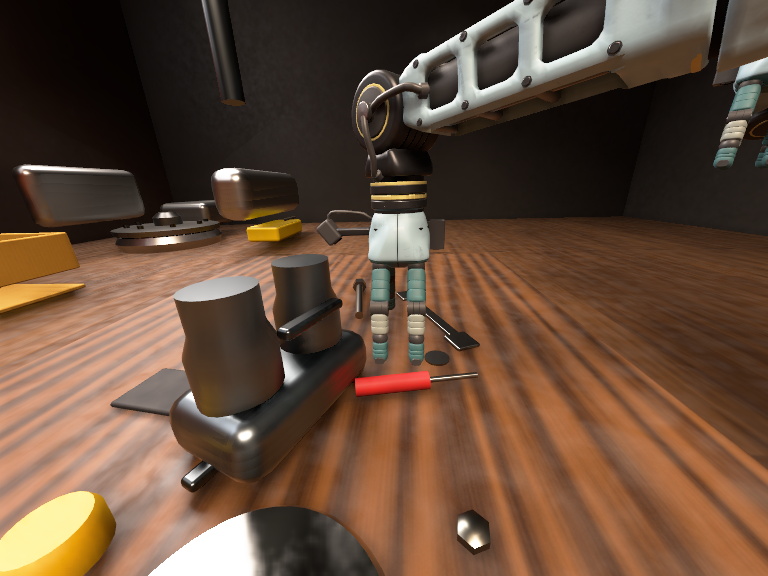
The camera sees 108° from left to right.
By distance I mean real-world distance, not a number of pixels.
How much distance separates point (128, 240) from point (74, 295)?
827 millimetres

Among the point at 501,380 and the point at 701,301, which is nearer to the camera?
the point at 501,380

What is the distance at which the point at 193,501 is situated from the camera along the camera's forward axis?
25.6 centimetres

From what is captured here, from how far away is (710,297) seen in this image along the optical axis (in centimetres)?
84.2

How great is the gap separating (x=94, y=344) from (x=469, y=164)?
9.452 feet

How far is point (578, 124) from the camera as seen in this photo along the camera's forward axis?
8.329ft

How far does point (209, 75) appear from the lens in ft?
8.53

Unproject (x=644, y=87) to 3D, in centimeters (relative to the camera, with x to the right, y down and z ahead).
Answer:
(223.9, -172.3, 241.6)

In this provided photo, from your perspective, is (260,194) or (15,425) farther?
(260,194)

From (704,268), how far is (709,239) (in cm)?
82.7

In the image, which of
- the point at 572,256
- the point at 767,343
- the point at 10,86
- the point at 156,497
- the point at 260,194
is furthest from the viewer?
the point at 10,86

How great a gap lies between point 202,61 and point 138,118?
80.1cm

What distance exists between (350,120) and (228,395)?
9.604 ft

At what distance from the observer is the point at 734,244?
148.8 centimetres

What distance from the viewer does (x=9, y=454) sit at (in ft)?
1.01

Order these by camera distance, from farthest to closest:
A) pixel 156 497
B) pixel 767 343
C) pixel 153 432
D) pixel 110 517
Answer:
pixel 767 343 → pixel 153 432 → pixel 156 497 → pixel 110 517

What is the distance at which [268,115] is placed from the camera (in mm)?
2679

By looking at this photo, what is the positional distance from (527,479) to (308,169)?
303.2 cm

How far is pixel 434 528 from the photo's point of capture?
0.23 m

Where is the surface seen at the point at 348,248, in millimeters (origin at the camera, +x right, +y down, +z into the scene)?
(-212, -235, 1675)

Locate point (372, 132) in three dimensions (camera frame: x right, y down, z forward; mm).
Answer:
(-10, -141, 254)

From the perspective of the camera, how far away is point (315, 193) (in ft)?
9.49

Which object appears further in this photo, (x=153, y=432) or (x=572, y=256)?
(x=572, y=256)
